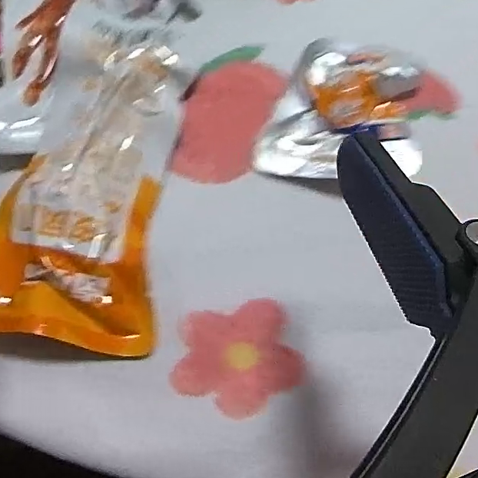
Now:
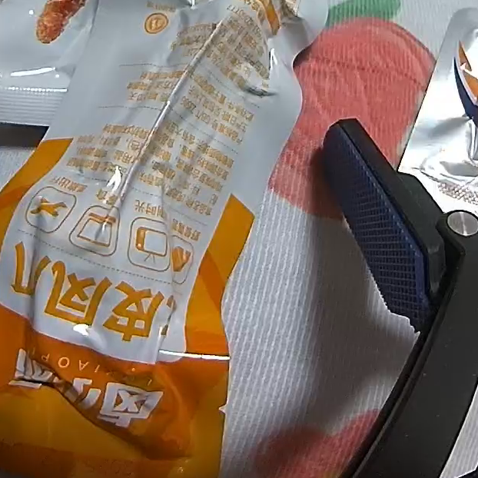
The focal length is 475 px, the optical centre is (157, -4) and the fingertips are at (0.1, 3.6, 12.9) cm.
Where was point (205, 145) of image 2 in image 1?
[121, 145]
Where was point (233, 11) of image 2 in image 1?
[128, 70]
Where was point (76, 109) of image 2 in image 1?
[49, 138]
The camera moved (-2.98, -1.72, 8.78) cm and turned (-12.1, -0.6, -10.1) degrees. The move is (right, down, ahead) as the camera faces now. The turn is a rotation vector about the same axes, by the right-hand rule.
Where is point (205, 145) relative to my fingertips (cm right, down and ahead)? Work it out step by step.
Match in image 1: (121, 145)
Lens distortion: small
Without the rotation = (121, 145) rotated by (12.1, 0.6, 10.1) degrees = (111, 33)
Shift in y = 33 - 145 = -112 px
Pixels from centre = 33 - (-4) = 37 px
Depth = (focal length * move down - pixels from centre * move ahead) / shift = (475 * (-1.72) - 37 * 8.78) / (-112) = (-817 - 324.86) / (-112) = -1141.86 / (-112) = 10.2 cm
Right of the camera = (x - centre x) * depth / focal length = (205 - 157) * 10.2 / 475 = 1.0 cm
Down from the camera = (y - centre y) * depth / focal length = (145 - (-4)) * 10.2 / 475 = 3.2 cm
Offset = (right, down, depth) - fingertips = (1.0, 3.2, 10.2) - (0.1, 3.6, 12.9) = (0.9, -0.4, -2.7) cm
Between the fingers? maybe
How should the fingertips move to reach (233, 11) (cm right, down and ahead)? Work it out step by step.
Match in image 1: (128, 70)
Lens distortion: small
Without the rotation = (128, 70) rotated by (12.1, 0.6, 10.1) degrees = (130, -36)
Shift in x = 130 - 233 = -103 px
Pixels from centre = 130 - 157 = -27 px
Depth = (focal length * move right - pixels from centre * move ahead) / shift = (475 * (-2.98) - (-27) * 8.78) / (-103) = (-1415.5 - (-237.06)) / (-103) = -1178.44 / (-103) = 11.4 cm
Right of the camera = (x - centre x) * depth / focal length = (233 - 157) * 11.4 / 475 = 1.8 cm
Down from the camera = (y - centre y) * depth / focal length = (11 - (-4)) * 11.4 / 475 = 0.4 cm
Offset = (right, down, depth) - fingertips = (1.8, 0.4, 11.4) - (0.1, 3.6, 12.9) = (1.7, -3.2, -1.5) cm
Between the fingers? no
